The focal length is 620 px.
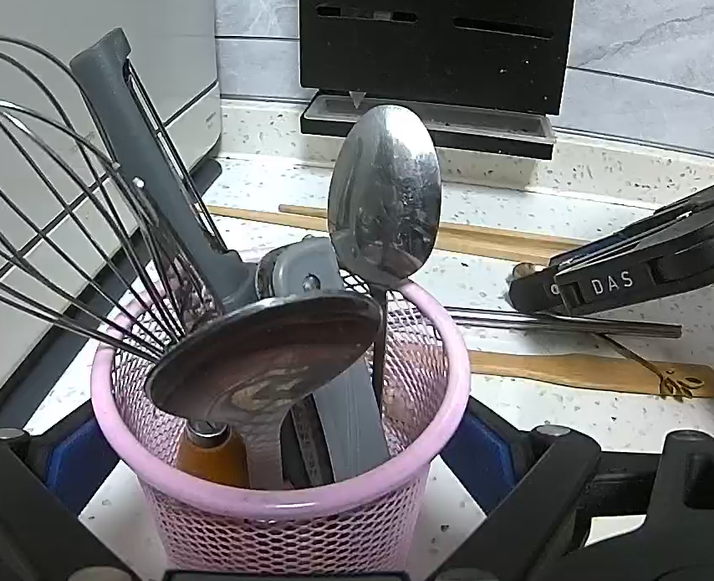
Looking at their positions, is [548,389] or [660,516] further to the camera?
[548,389]

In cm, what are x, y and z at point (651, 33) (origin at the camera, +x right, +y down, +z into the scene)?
(20.2, -16.7, 36.2)

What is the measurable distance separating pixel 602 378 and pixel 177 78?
0.942 ft

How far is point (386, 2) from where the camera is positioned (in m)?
0.334

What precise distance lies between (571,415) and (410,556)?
0.100 meters

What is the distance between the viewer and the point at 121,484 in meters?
0.219

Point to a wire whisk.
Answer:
(16, 205)

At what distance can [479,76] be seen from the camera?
352 mm

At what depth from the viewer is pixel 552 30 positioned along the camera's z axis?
0.328 metres

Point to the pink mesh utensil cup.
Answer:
(283,511)

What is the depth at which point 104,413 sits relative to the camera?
0.120 meters

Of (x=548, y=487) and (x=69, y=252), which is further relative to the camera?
(x=69, y=252)

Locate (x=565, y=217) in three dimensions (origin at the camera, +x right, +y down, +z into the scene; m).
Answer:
(0.141, -0.047, 0.402)

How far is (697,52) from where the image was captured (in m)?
0.362

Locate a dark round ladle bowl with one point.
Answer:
[267, 360]

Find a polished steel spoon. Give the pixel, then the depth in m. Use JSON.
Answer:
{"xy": [384, 201], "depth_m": 0.139}

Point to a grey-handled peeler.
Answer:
(150, 172)

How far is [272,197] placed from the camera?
405 mm

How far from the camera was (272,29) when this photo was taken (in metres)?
0.402

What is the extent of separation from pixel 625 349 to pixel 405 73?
0.659 ft

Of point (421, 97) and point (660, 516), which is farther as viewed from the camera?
point (421, 97)
